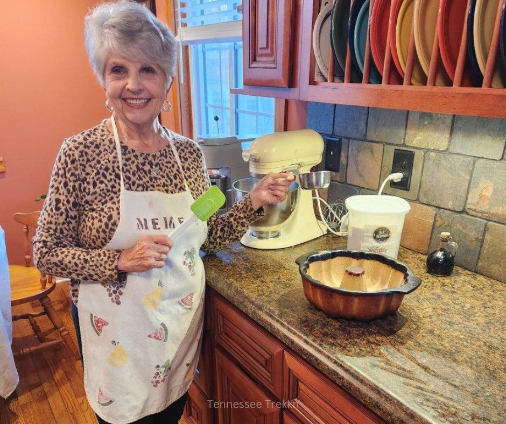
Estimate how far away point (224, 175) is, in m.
1.68
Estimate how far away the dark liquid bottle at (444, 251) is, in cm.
113.4
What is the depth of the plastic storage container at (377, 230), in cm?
115.5
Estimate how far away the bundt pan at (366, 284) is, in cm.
92.7
